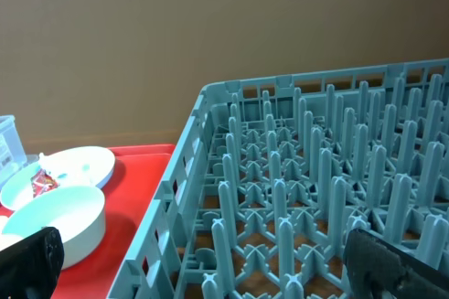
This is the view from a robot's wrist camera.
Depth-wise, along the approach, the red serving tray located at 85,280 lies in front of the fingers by 151 mm.
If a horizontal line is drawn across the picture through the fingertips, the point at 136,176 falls above it.
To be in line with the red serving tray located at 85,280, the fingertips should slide 129 mm to the left.
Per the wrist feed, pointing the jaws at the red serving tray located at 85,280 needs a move down.
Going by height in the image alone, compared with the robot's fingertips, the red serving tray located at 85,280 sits lower.
